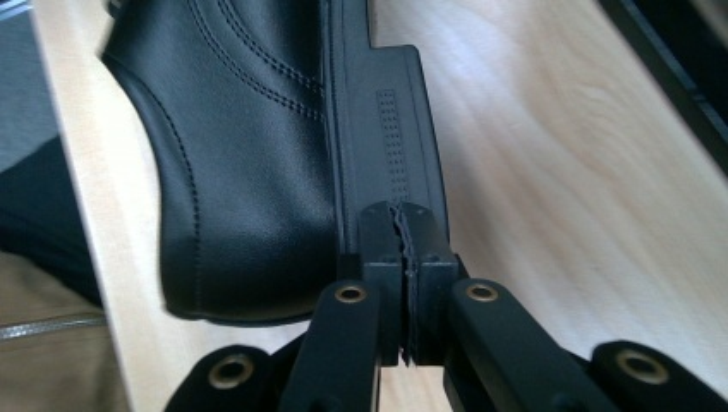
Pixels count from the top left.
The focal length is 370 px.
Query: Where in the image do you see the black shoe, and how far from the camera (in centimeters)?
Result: x=249, y=162, 11.5 cm
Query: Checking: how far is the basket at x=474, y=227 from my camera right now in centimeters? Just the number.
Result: Not visible.
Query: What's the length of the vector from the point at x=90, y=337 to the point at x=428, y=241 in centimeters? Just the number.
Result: 26.9
